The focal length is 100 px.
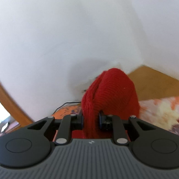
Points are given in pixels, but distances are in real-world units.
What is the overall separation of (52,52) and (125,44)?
37.9 centimetres

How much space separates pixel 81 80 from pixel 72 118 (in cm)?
44.0

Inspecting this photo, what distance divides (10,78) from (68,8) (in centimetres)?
45.6

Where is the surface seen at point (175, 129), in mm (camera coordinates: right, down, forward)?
(265, 127, 221)

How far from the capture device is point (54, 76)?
19.14 inches

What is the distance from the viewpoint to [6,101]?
0.465 m

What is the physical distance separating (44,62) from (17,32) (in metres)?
0.220

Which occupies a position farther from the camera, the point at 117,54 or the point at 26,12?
the point at 117,54

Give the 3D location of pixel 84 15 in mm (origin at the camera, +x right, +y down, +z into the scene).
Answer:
(-26, -344, 386)

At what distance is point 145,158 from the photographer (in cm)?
3.9

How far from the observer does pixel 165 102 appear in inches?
12.11

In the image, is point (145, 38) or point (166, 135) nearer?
point (166, 135)

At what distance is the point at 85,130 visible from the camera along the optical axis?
10.1cm

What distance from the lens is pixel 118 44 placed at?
0.488 meters

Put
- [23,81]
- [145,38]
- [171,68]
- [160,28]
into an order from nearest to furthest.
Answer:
[160,28]
[171,68]
[145,38]
[23,81]

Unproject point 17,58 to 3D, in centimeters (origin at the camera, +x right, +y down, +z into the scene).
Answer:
(-35.7, -14.9, 39.7)

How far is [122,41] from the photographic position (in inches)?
19.14

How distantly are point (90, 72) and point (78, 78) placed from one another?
0.068m

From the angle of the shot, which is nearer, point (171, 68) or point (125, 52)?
point (171, 68)

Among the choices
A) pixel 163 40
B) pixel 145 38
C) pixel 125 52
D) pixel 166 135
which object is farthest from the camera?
pixel 125 52

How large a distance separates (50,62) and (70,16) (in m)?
0.241

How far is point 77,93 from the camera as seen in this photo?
0.552 meters

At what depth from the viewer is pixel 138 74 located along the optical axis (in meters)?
0.541
